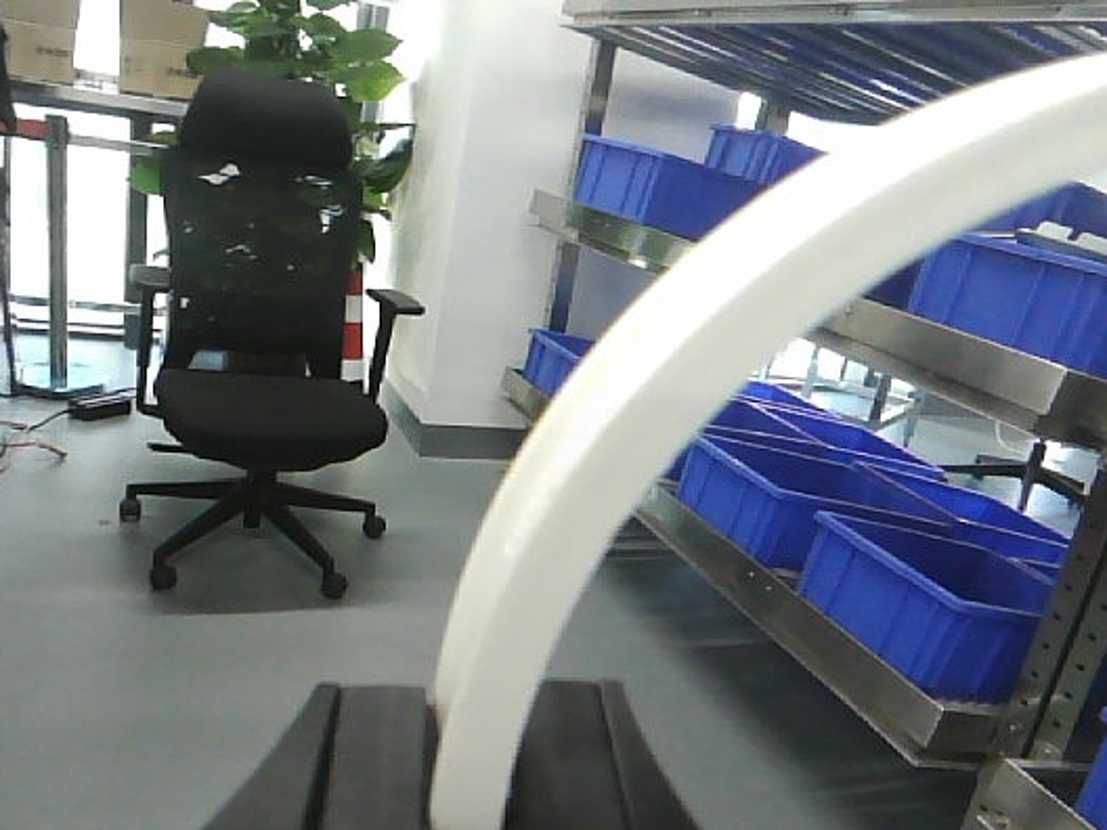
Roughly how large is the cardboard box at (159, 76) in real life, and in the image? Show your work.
True size ≈ 14.7 cm
Endpoints: (157, 96), (163, 44)
Size in pixels = √((163 - 157)² + (96 - 44)²) = 52 px
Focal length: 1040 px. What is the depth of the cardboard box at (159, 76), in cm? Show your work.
Depth = focal length × true size / size in pixels = 1040 × 14.7 / 52 = 294.0 cm
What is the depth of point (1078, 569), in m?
1.49
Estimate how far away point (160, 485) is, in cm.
247.8
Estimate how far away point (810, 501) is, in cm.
195.1
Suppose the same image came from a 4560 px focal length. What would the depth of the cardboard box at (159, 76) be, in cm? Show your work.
Depth = focal length × true size / size in pixels = 4560 × 14.7 / 52 = 1289.1 cm
